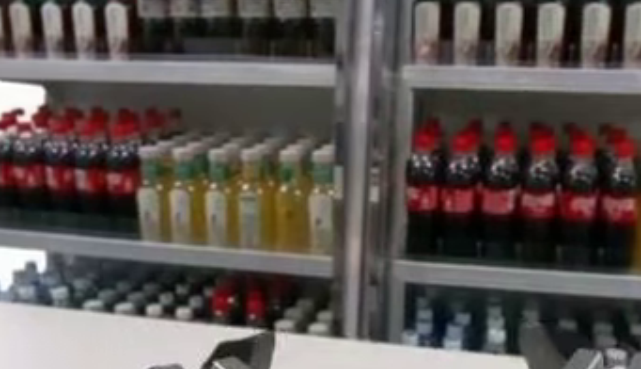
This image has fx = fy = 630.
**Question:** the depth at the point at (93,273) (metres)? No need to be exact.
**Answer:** roughly 1.53 m

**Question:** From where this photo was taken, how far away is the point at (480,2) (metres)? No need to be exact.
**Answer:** roughly 1.11 m

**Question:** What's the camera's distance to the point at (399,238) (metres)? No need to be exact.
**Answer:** roughly 1.17 m

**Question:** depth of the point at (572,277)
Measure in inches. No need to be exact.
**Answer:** roughly 42 in

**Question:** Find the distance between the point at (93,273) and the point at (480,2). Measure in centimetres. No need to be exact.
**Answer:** roughly 107 cm

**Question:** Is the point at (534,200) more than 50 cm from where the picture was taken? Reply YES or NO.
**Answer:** YES

